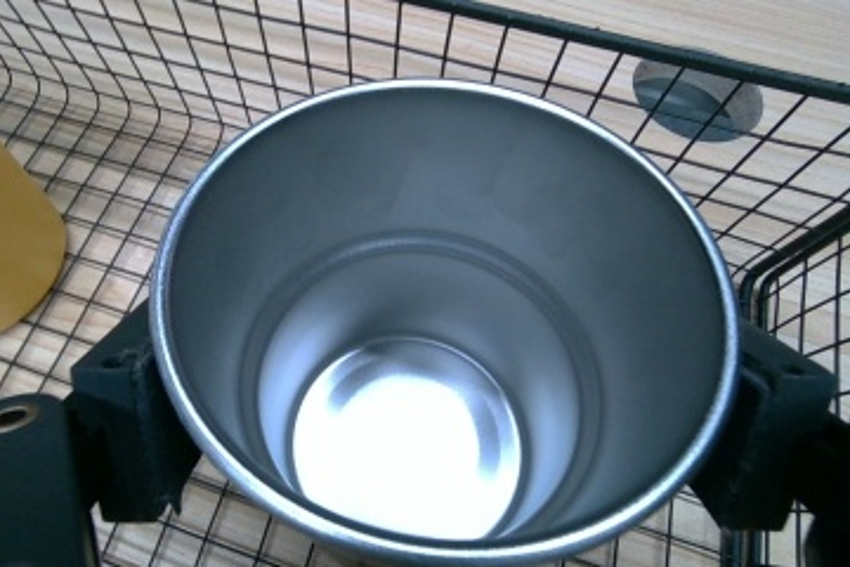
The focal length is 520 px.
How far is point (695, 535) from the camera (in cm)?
13.7
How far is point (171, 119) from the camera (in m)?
0.195
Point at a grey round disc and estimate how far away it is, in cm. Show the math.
Position in the image: (695, 98)
Opposite edges: (634, 91), (758, 120)
Size in the image = sqrt((758 - 634)^2 + (120 - 91)^2) = 127 px
Actual size: about 4.8 cm
Distance = focal length * actual size / size in the image = 520 * 4.8 / 127 = 19.7 cm
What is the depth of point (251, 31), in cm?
21.5
